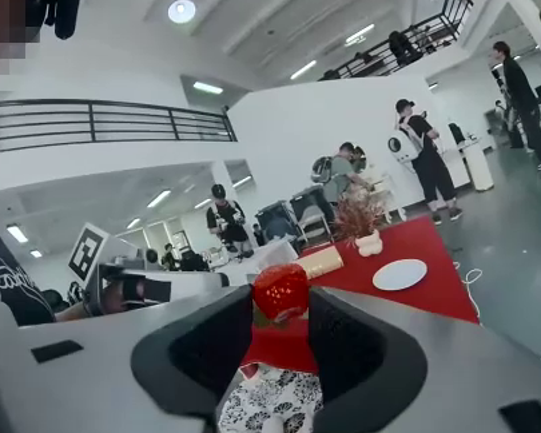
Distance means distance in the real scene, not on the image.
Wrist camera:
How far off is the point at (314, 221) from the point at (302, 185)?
My estimate is 1122 millimeters.
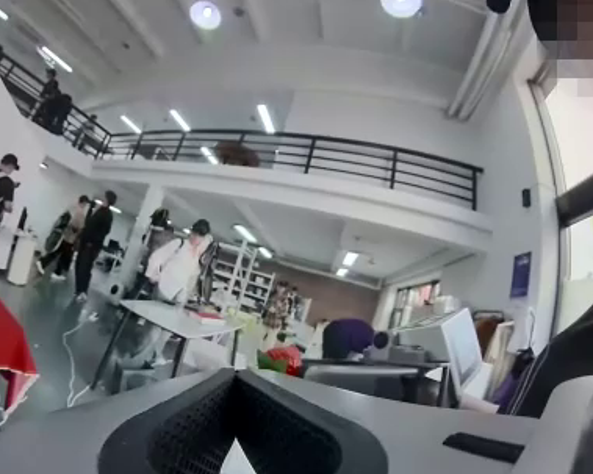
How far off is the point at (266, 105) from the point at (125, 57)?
My estimate is 4047 millimeters.
